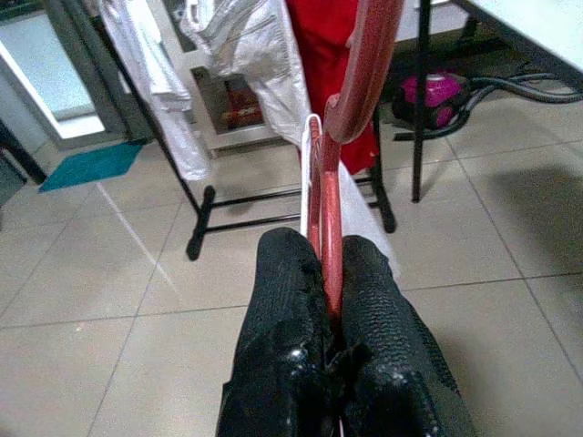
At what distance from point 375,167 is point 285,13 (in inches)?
21.79

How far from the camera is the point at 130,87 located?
99.3 cm

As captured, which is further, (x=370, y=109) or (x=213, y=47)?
(x=213, y=47)

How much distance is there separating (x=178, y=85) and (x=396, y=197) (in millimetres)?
740

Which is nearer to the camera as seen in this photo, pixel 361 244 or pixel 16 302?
pixel 361 244

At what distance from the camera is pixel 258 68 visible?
858mm

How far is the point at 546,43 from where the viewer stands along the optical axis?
31.4 centimetres

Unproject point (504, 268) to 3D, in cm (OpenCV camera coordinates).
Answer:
(53.7, 14.1, 90.7)

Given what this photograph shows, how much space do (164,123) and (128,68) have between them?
0.536ft

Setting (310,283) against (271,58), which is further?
(271,58)

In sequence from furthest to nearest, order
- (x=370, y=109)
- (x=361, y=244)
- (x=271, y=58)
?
1. (x=271, y=58)
2. (x=361, y=244)
3. (x=370, y=109)

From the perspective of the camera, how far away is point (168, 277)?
3.770 feet

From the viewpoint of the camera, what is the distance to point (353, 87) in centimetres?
6.1

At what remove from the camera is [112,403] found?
0.882 metres

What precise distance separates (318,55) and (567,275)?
2.554ft

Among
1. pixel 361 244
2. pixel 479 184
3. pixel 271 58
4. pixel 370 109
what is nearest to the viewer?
pixel 370 109

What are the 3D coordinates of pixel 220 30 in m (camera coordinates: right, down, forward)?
(-0.151, -0.397, 0.797)

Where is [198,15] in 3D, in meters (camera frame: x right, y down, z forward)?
(-0.204, -0.436, 0.811)

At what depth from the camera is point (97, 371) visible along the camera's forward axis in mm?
955

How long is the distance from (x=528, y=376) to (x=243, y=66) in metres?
0.902

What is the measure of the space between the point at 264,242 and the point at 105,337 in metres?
1.134

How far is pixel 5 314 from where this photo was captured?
3.940 feet

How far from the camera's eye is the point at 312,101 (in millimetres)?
892
